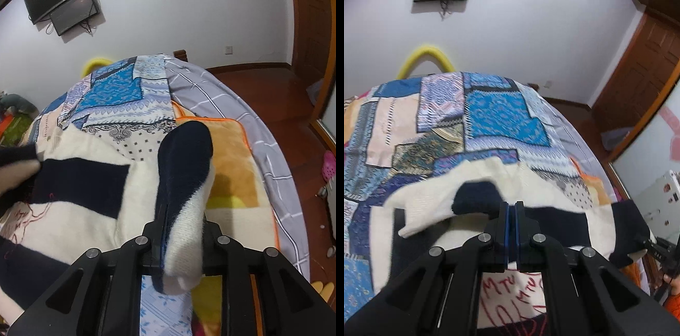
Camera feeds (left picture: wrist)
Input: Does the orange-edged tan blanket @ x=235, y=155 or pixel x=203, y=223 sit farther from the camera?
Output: The orange-edged tan blanket @ x=235, y=155
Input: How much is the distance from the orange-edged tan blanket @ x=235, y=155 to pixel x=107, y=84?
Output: Roughly 54.4 centimeters
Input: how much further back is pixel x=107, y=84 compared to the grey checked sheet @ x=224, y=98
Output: Roughly 17.4 centimeters
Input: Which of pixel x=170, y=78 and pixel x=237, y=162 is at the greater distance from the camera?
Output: Pixel x=170, y=78
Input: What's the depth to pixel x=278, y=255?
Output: Roughly 5.3 centimeters
